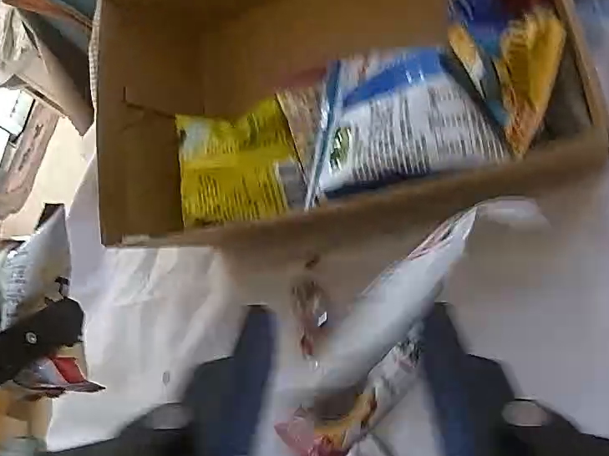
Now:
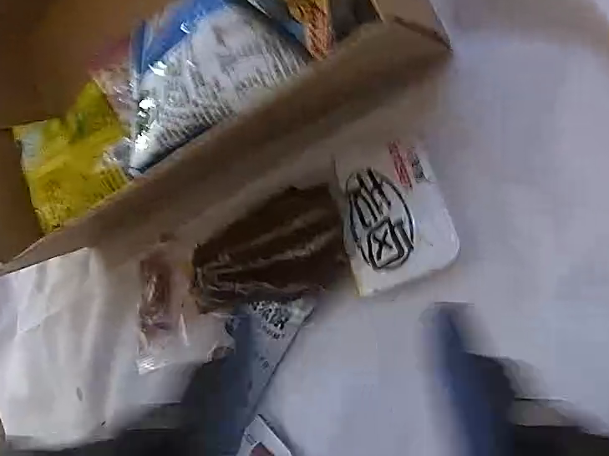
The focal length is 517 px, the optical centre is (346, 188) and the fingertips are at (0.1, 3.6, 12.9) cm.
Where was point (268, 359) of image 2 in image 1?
[396, 388]
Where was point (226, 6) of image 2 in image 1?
[443, 74]
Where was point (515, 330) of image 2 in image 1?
out of view
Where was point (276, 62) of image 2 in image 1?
[478, 136]
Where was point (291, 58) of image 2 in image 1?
[491, 136]
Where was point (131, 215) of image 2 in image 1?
[281, 231]
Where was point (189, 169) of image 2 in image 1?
[375, 203]
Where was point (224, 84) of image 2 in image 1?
[429, 142]
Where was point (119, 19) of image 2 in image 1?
[312, 48]
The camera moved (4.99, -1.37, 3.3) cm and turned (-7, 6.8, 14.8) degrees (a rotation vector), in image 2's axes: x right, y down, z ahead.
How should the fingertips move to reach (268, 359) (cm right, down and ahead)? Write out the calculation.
Same point in image 1: (396, 388)
Lens distortion: too large to triangulate
Depth ~ 21.4 cm
Right of the camera ~ -3.4 cm
Down from the camera ~ 7.4 cm
Offset = (right, down, depth) - fingertips = (-3.4, 7.4, 21.4) - (0.1, 3.6, 12.9) = (-3.5, 3.8, 8.5) cm
Between the fingers? no
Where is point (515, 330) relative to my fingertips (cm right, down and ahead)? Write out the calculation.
Same point in image 1: out of view, so can't triangulate
Depth ~ 17.0 cm
Right of the camera ~ 6.0 cm
Down from the camera ~ 5.0 cm
Offset = (right, down, depth) - fingertips = (6.0, 5.0, 17.0) - (0.1, 3.6, 12.9) = (5.9, 1.4, 4.1) cm
Between the fingers? no
